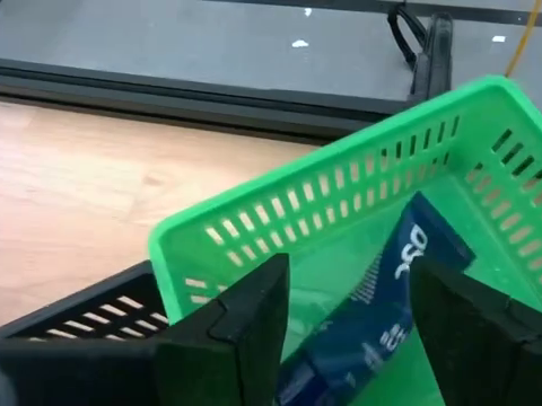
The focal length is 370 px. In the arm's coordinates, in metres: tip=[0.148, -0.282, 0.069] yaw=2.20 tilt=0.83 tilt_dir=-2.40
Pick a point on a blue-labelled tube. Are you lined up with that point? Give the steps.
Blue-labelled tube: pixel (384, 288)
Where the gripper would land if it went straight down: (351, 300)
Error right in the image ≈ 0.014 m
Error up in the image ≈ 0.004 m
Image right, in the arm's axes = (cos(yaw), sin(yaw)) = (cos(2.20), sin(2.20)) = (-0.589, 0.808)
Image up, in the arm's axes = (-sin(yaw), cos(yaw)) = (-0.808, -0.589)
Move = error right × image right + error up × image up = 0.014 × (-0.589, 0.808) + 0.004 × (-0.808, -0.589) = (-0.011, 0.009) m
Target = tip + move = (0.148, -0.282) + (-0.011, 0.009) = (0.137, -0.273) m
Length of the move = √((-0.011)² + 0.009²) = 0.014 m
Lined up (within 0.02 m)? 0.014 < 0.02, so yes
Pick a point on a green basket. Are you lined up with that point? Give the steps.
Green basket: pixel (538, 182)
Where the gripper would land if it went straight down: (351, 300)
Error right in the image ≈ 0.080 m
Error up in the image ≈ 0.043 m
Image right, in the arm's axes = (cos(yaw), sin(yaw)) = (cos(2.20), sin(2.20)) = (-0.589, 0.808)
Image up, in the arm's axes = (-sin(yaw), cos(yaw)) = (-0.808, -0.589)
Move = error right × image right + error up × image up = 0.080 × (-0.589, 0.808) + 0.043 × (-0.808, -0.589) = (-0.082, 0.039) m
Target = tip + move = (0.148, -0.282) + (-0.082, 0.039) = (0.066, -0.243) m
Length of the move = √((-0.082)² + 0.039²) = 0.091 m
Lined up (within 0.02 m)? 0.091 ≥ 0.02, so no
